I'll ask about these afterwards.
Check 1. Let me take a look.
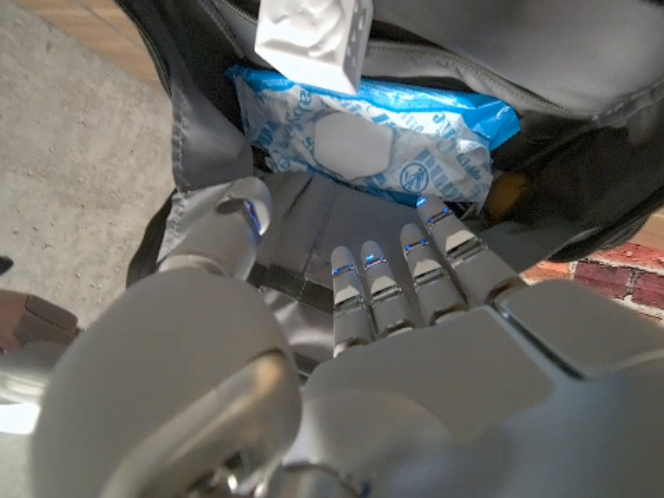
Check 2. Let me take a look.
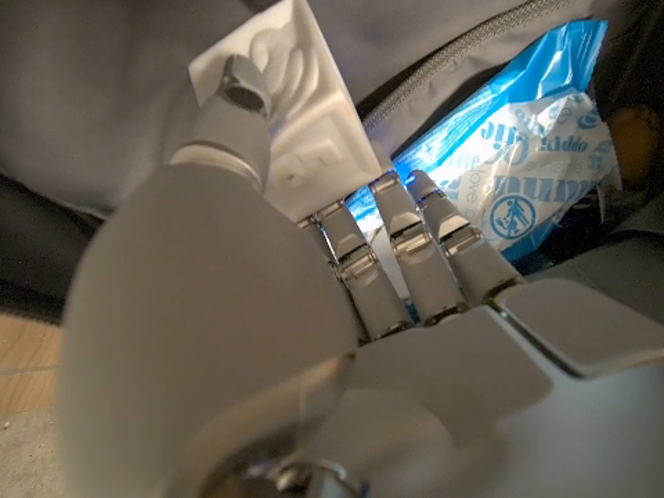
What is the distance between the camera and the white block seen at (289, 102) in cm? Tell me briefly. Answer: 11.9 centimeters from the camera.
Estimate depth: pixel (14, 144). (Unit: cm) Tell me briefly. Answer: Somewhere near 11.9 centimeters.
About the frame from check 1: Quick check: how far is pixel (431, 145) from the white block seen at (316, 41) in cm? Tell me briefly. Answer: 13.9 centimeters or so.
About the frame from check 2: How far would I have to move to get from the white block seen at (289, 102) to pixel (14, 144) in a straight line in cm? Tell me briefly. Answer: ~9.7 centimeters
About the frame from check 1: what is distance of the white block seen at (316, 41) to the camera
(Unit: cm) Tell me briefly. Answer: I'd say 17.0 centimeters.
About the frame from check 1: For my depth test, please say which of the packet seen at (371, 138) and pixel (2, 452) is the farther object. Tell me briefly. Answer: Pixel (2, 452) is the more distant one.
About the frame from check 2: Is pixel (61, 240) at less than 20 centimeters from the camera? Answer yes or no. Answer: Yes.
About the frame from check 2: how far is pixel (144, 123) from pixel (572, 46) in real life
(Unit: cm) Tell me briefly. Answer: That's roughly 19.6 centimeters.
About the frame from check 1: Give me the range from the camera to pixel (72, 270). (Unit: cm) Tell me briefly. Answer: Maybe 78.1 centimeters.
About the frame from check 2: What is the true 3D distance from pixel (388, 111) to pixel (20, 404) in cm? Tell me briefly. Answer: It's about 67.3 centimeters.
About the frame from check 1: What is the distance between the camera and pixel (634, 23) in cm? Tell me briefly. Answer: The depth is 11.7 centimeters.
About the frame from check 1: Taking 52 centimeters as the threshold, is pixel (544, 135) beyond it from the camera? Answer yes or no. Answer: No.
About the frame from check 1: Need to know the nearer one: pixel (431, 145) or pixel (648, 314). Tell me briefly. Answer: Pixel (431, 145) is nearer the lens.
